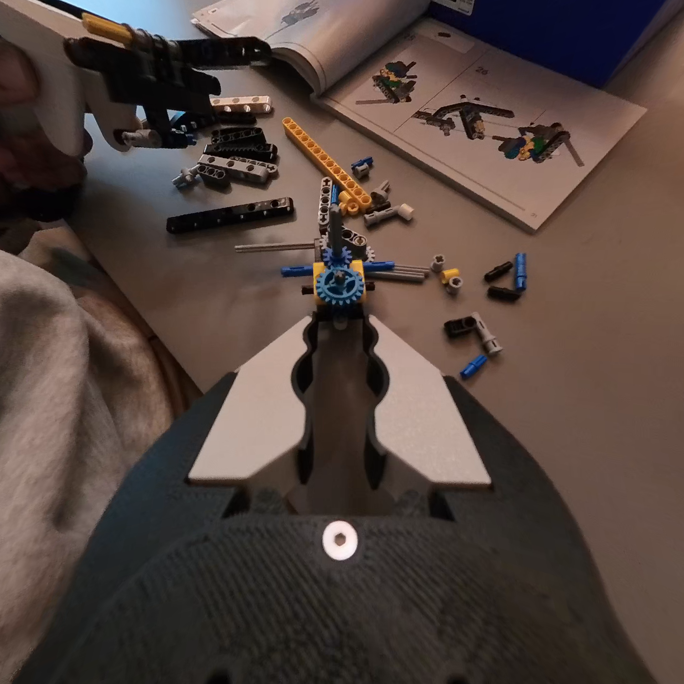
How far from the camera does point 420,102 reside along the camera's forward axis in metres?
0.212

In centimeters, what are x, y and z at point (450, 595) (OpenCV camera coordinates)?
(1.7, 3.9, 4.4)

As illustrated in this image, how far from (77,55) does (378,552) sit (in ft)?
0.552

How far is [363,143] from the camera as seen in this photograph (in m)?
0.210

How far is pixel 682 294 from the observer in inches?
6.06

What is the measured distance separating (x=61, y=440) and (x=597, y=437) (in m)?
0.232

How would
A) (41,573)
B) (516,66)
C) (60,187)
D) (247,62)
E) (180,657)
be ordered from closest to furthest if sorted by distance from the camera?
(180,657), (41,573), (247,62), (60,187), (516,66)

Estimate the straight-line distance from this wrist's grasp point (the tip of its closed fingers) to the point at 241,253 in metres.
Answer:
0.087

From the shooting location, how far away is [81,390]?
0.126 m

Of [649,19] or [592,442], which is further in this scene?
[649,19]

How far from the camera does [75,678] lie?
0.037 m

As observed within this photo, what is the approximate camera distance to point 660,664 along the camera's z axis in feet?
0.359

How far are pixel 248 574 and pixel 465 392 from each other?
2.75 inches

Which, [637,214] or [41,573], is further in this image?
[637,214]

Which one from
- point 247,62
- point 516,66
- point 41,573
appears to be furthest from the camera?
point 516,66

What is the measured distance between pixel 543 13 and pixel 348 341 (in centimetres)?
25.8

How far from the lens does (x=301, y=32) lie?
0.212m

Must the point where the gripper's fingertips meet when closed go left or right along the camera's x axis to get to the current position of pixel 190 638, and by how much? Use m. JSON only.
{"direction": "left", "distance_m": 0.021}

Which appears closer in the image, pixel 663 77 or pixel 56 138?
pixel 56 138

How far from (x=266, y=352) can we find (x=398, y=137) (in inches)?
7.52

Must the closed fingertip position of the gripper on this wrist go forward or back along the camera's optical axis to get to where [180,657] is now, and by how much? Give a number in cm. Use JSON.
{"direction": "back", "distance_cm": 11.4}

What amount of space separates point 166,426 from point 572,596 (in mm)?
175

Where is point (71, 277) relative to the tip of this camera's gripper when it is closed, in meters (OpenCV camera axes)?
(-0.185, -0.030, 0.044)

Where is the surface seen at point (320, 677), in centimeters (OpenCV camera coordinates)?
(-0.3, 4.3, 3.7)

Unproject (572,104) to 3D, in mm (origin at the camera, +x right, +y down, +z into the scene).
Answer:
(160, -165, 199)

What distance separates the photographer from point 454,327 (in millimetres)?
154

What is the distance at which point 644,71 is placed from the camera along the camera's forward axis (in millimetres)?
207
